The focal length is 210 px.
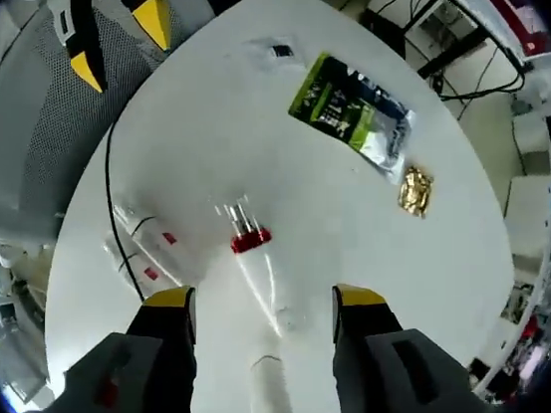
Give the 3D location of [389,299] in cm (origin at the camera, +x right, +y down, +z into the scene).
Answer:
(16.0, 13.1, 24.4)

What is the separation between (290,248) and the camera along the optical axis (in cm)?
22.4

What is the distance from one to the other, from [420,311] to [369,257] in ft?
0.569

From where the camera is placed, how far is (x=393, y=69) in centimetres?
23.3

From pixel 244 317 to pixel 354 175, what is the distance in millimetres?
209

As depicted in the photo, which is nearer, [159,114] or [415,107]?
[159,114]

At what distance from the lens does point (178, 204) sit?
207 millimetres

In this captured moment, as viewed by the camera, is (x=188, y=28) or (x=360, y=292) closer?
(x=360, y=292)

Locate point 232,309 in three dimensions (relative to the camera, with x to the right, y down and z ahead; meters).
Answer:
(-0.048, 0.119, 0.220)

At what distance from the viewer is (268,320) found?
0.225 metres

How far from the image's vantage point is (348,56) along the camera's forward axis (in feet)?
0.733

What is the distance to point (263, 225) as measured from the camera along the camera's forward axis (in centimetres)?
21.9

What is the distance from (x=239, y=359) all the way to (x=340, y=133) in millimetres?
313

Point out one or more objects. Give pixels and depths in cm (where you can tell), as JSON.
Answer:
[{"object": "red-banded bottle", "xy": [255, 261], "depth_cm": 18.6}, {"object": "white tube", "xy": [272, 412]}, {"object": "black cable", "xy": [110, 203]}]

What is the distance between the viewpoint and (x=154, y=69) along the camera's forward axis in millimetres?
197

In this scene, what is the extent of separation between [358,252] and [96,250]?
1.088ft

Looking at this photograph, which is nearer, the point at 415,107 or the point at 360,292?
the point at 360,292

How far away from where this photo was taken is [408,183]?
0.787ft
